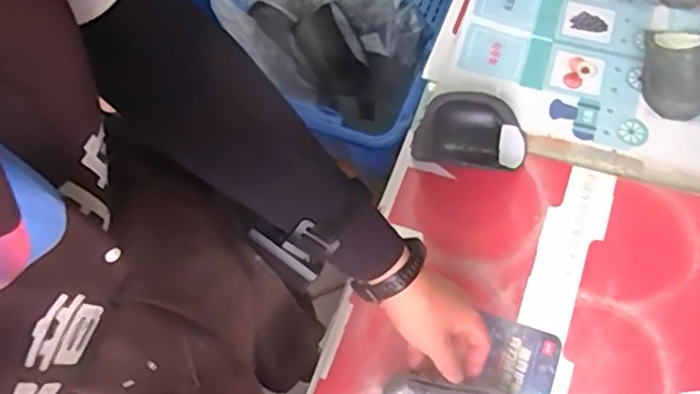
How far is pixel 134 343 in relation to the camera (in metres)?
0.411

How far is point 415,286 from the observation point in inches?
20.34

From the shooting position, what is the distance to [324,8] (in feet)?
3.173

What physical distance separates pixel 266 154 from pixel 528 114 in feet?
1.334

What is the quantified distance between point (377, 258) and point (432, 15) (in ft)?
2.348

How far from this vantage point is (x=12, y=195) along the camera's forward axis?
0.882ft

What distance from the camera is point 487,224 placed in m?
0.714

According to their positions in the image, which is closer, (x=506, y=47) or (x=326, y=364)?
(x=326, y=364)

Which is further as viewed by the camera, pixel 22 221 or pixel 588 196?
pixel 588 196

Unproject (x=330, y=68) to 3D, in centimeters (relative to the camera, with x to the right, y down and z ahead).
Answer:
(-2.4, -19.4, 97.3)

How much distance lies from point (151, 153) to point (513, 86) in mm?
482

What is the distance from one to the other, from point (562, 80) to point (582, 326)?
329 millimetres

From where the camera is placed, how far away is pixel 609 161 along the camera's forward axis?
0.734 meters

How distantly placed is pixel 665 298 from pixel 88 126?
591 mm

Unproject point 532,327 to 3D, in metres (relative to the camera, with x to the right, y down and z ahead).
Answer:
(0.202, 0.144, 0.655)

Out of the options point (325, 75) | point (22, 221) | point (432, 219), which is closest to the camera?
point (22, 221)

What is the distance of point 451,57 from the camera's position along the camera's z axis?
0.829 metres

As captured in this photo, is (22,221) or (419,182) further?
(419,182)

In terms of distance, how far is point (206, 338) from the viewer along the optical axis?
443 mm

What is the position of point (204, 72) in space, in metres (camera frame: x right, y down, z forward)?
(-0.100, -0.088, 0.473)

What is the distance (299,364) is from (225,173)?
32.6cm

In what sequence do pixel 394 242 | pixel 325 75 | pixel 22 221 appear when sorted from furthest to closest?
pixel 325 75 → pixel 394 242 → pixel 22 221

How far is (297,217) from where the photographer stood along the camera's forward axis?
1.623ft
